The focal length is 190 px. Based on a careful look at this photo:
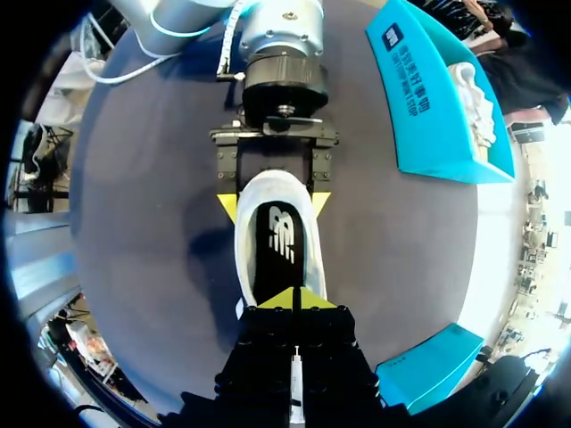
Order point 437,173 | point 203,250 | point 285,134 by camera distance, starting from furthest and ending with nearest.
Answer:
point 437,173, point 203,250, point 285,134

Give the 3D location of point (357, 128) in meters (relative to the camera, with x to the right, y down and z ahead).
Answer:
(0.090, -0.137, 0.251)

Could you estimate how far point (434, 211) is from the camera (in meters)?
0.294

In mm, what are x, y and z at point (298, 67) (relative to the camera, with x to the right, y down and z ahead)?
(0, -106, 100)

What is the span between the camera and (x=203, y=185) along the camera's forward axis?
21.6 centimetres

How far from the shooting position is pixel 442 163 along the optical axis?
0.182m

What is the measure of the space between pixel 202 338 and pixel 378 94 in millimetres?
508

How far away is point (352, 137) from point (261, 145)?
0.132 m

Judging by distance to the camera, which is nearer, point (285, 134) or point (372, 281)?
point (285, 134)

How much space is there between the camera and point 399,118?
0.799 ft

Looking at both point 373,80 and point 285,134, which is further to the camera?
point 373,80

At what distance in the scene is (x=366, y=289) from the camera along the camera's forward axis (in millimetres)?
273

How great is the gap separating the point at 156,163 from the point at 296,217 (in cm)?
21.0

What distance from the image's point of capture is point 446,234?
30.7cm

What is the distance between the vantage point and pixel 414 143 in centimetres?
22.5

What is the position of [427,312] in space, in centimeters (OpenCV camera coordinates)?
(29.8, 21.5, 31.6)

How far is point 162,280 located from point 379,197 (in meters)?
0.347

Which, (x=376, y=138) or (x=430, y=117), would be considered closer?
(x=430, y=117)

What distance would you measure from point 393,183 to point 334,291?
19.2 cm

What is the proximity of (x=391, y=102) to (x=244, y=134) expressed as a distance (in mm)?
259

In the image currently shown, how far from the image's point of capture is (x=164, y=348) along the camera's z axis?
0.212 meters

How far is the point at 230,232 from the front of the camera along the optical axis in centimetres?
22.7

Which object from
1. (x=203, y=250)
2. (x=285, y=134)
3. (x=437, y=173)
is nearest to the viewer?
(x=285, y=134)
